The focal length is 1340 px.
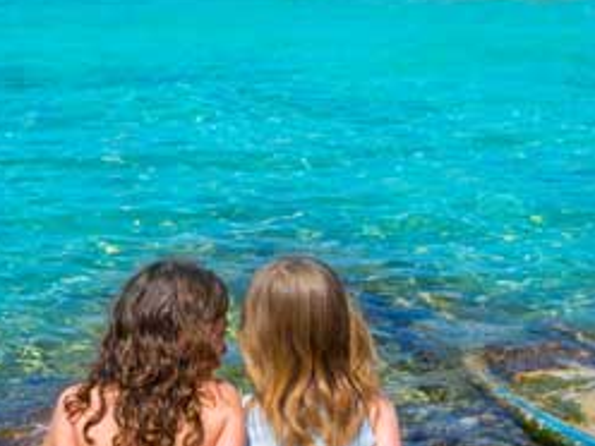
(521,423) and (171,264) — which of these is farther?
(521,423)

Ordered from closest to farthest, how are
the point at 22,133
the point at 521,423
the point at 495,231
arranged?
the point at 521,423
the point at 495,231
the point at 22,133

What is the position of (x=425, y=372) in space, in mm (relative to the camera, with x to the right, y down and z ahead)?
(776, 914, 8328)

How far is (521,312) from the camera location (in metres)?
9.70

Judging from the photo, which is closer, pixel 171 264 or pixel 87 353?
pixel 171 264

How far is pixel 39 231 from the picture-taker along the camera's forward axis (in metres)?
11.5

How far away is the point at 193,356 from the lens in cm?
365

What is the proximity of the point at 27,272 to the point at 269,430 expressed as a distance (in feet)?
22.0

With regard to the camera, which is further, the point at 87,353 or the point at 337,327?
the point at 87,353

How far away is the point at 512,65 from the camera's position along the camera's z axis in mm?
20815

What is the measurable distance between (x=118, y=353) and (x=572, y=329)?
6.20 m

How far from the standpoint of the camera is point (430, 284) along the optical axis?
10274mm

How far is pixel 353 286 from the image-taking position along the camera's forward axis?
10.1 meters

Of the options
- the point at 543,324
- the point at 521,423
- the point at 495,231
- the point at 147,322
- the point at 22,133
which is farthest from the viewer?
the point at 22,133

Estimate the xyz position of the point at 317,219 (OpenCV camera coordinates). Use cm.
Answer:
(18, -3, 1211)

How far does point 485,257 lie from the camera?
1104 cm

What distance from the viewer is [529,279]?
10521mm

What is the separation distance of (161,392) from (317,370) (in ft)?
1.57

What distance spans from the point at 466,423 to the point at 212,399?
3.97 meters

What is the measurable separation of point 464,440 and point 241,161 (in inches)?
295

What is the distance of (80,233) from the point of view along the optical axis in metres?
11.5

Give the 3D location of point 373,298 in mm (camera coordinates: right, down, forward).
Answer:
(542, 548, 9856)

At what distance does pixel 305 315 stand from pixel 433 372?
4.67 meters
